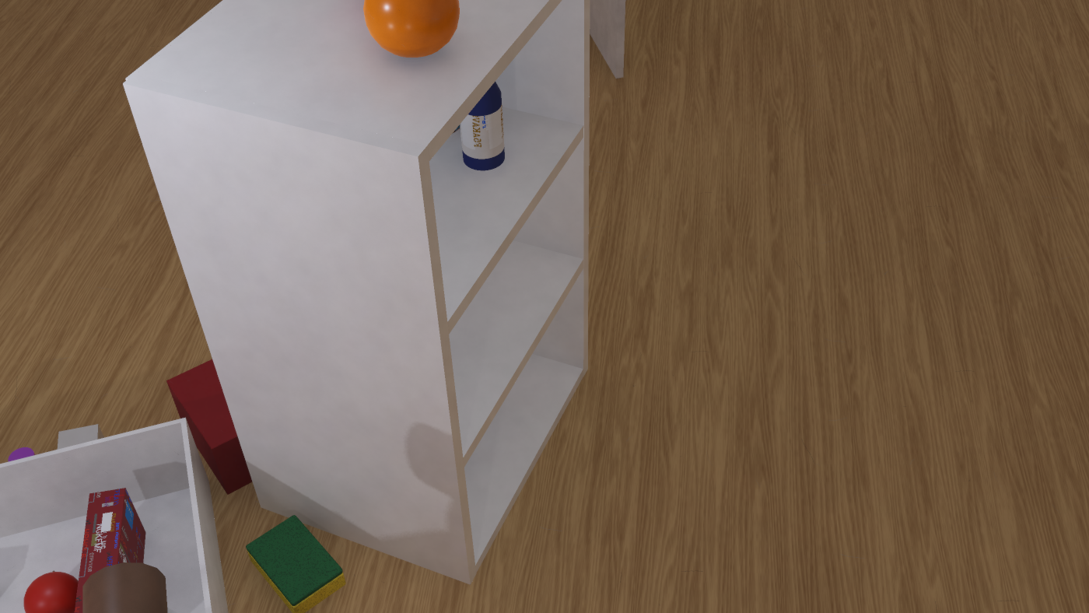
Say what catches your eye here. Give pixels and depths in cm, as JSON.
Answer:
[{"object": "bottle", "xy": [484, 132], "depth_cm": 115.4}]

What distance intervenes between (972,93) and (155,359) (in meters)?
1.419

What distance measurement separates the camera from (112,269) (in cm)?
170.0

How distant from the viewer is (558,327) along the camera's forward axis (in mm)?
1477

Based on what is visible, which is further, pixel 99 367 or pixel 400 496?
pixel 99 367

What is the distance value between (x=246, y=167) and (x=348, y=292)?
0.467 ft

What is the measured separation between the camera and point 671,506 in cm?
136.6

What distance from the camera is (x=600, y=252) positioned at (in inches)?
67.04

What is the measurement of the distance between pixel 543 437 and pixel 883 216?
68.3 centimetres

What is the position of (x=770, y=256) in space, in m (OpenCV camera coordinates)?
(0.335, -0.074, 1.688)

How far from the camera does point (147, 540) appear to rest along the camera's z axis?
4.413 ft

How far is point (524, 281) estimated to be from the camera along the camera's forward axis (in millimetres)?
1349

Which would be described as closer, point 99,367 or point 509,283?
point 509,283

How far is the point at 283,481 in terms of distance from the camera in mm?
1312

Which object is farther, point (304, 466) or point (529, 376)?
point (529, 376)

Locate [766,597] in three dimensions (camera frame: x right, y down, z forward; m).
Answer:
(0.249, 0.326, 1.274)

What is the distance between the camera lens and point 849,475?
139.4cm

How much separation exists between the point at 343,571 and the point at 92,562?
0.271 meters
